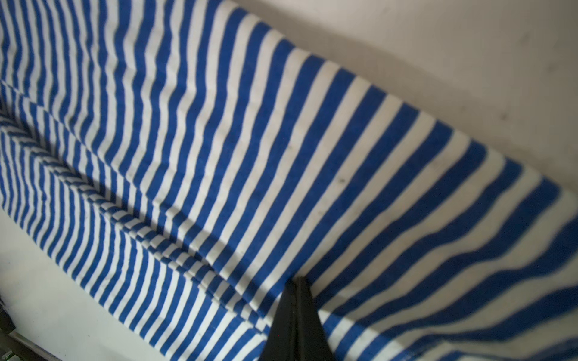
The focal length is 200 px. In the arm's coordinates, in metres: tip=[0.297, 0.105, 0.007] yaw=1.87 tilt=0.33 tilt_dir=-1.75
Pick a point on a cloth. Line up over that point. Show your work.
Cloth: pixel (209, 167)
Going straight down, the gripper lands at: (293, 290)
Gap right in the image ≈ -0.041 m
Gap up in the image ≈ 0.053 m
Image right, in the arm's axes = (cos(yaw), sin(yaw)) = (cos(1.87), sin(1.87)) = (-0.295, 0.956)
Image up, in the arm's axes = (-sin(yaw), cos(yaw)) = (-0.956, -0.295)
Move = gap right * image right + gap up * image up = -0.041 * (-0.295, 0.956) + 0.053 * (-0.956, -0.295) = (-0.039, -0.055) m
New position = tip + move = (0.297, 0.105) + (-0.039, -0.055) = (0.258, 0.050) m
Length of the move = sqrt((-0.039)^2 + (-0.055)^2) = 0.067 m
Lined up before the move (within 0.02 m)? 0.067 >= 0.02, so no
